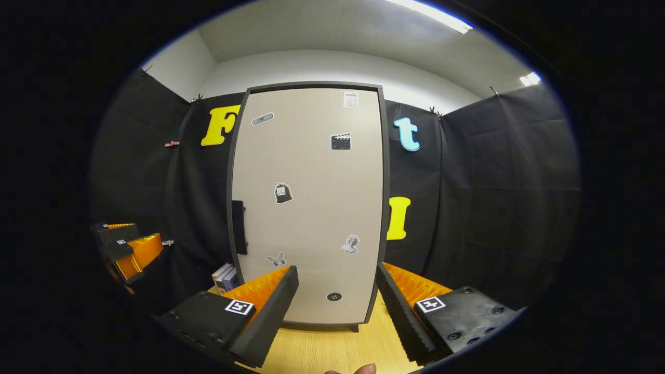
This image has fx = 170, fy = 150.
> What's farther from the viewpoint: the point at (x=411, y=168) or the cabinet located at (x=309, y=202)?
The point at (x=411, y=168)
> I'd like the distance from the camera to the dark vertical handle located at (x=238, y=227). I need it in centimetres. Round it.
Roughly 32 cm
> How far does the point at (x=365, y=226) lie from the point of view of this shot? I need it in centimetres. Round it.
Roughly 33 cm
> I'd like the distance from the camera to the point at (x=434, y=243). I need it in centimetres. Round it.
Roughly 89 cm
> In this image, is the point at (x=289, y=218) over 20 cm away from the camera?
Yep
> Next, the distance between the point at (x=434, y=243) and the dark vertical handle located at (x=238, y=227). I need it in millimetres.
Roughly 1080 mm
